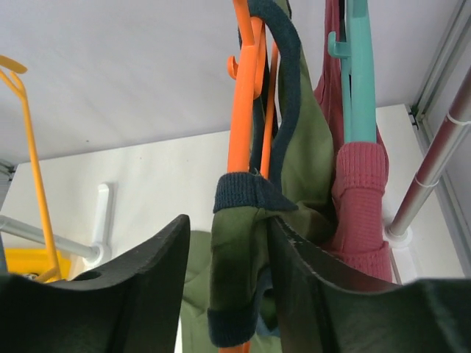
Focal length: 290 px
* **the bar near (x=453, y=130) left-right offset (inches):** 7 to the right
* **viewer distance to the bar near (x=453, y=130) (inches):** 9
